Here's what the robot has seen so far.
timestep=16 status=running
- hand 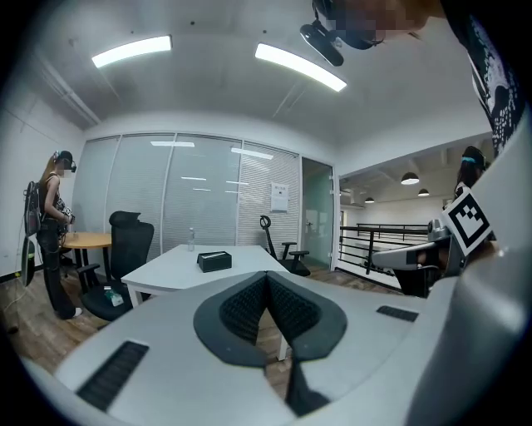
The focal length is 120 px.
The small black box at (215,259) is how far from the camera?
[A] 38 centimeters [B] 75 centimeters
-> [B] 75 centimeters
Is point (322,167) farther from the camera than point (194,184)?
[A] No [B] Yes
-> [B] Yes
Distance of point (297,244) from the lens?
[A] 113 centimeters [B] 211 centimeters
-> [B] 211 centimeters
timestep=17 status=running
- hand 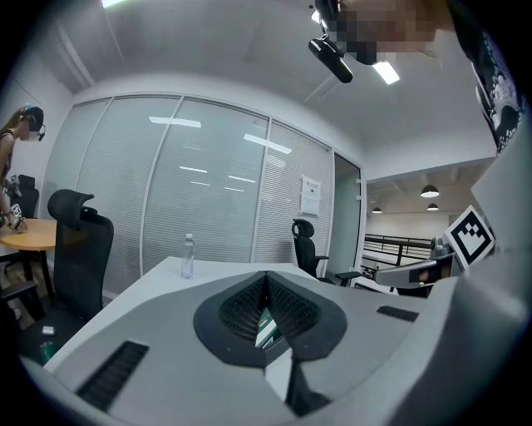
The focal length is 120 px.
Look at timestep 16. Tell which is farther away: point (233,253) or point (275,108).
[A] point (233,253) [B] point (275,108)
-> [B] point (275,108)
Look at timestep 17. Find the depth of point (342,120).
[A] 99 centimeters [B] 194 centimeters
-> [B] 194 centimeters
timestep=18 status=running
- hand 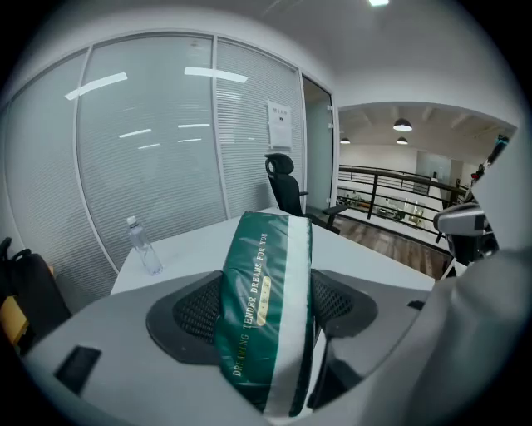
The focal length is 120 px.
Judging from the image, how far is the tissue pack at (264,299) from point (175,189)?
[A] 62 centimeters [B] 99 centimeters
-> [B] 99 centimeters
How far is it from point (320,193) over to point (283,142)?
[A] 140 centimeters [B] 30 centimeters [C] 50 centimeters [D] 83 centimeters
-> [A] 140 centimeters
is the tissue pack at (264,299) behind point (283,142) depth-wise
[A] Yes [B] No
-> [B] No
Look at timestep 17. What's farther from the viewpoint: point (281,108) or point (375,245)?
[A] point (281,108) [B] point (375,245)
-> [B] point (375,245)
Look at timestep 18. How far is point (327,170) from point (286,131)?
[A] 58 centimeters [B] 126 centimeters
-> [B] 126 centimeters
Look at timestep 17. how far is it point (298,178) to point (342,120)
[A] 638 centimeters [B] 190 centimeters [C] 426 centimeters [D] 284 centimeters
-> [B] 190 centimeters
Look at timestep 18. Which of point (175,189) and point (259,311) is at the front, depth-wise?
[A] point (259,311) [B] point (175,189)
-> [A] point (259,311)
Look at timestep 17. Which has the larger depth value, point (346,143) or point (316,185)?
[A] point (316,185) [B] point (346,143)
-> [B] point (346,143)
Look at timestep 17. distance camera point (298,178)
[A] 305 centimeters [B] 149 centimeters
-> [B] 149 centimeters
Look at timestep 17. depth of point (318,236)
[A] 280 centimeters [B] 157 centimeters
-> [B] 157 centimeters
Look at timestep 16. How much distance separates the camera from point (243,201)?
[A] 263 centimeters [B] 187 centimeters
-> [B] 187 centimeters
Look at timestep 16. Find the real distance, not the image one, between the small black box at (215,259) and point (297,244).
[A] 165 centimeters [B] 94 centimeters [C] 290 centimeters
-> [A] 165 centimeters
